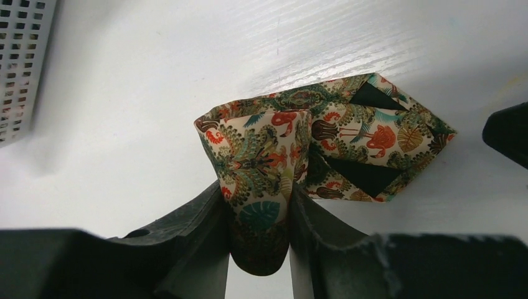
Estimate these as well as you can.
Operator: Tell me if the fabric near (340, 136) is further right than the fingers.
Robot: Yes.
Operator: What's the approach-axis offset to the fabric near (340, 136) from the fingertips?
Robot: 29 mm.
